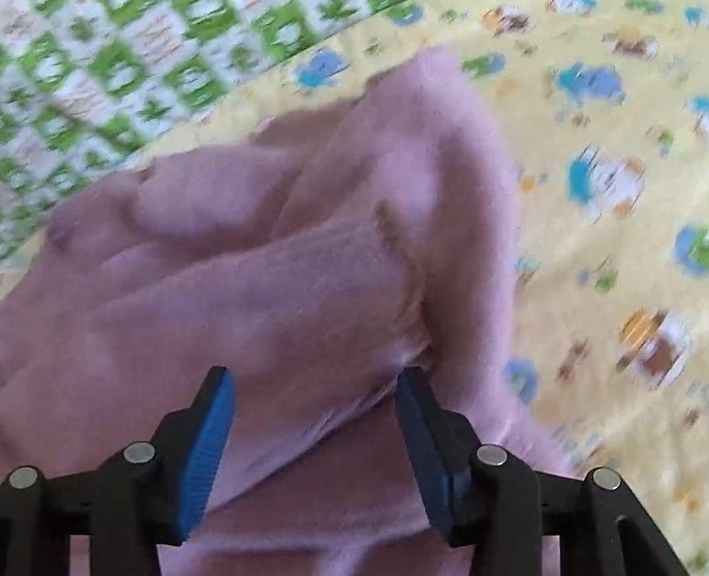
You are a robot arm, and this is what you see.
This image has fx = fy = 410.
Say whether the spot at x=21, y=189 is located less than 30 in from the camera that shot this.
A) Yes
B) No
A
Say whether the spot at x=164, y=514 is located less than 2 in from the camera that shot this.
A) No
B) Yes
A
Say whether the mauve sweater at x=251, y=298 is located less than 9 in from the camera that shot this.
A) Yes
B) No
A
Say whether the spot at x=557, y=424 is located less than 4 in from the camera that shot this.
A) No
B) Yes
A
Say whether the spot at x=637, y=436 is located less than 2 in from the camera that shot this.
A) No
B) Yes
A
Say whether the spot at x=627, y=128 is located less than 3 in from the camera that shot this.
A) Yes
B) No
B
